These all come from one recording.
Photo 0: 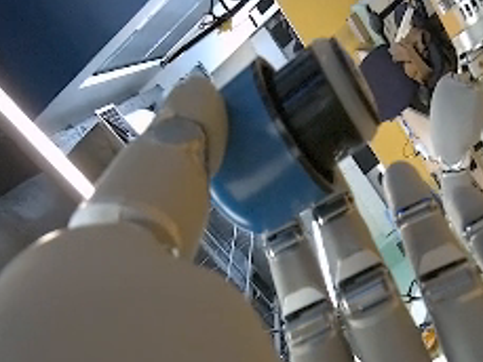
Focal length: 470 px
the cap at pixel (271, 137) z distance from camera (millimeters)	127
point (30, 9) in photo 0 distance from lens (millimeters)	3801
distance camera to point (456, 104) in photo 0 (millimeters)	361
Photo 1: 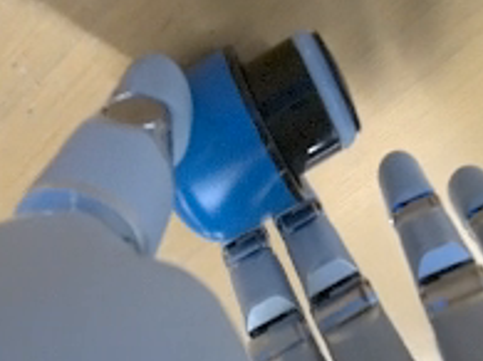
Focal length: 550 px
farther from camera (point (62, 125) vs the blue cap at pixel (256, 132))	point (62, 125)
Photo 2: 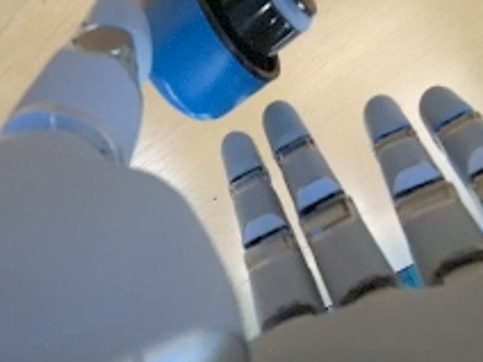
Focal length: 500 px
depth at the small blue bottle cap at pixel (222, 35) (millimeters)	144
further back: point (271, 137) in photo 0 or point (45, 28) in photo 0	point (45, 28) in photo 0
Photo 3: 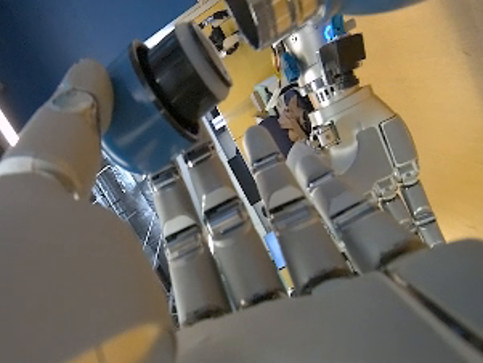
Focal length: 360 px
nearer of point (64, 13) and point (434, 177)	point (434, 177)
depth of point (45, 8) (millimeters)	3357
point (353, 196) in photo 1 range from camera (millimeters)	249
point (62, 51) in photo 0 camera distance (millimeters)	3831
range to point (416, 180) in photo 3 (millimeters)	396
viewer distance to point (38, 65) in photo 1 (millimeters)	143
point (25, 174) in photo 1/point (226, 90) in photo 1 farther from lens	point (25, 174) in photo 1
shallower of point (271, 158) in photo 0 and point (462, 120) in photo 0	point (271, 158) in photo 0
